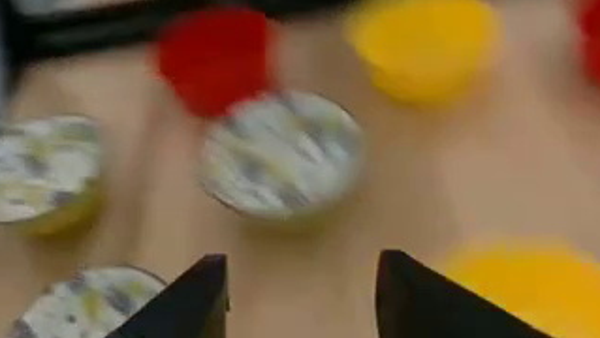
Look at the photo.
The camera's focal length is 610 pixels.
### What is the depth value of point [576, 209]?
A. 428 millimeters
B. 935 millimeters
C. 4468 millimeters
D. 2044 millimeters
A

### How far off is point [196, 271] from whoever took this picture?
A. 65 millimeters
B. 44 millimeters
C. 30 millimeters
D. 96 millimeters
D

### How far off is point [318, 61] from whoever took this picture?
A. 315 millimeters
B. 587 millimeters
B

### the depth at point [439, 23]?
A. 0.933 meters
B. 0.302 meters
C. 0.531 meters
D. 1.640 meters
C

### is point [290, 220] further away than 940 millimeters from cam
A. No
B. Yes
A

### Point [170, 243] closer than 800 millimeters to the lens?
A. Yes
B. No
A

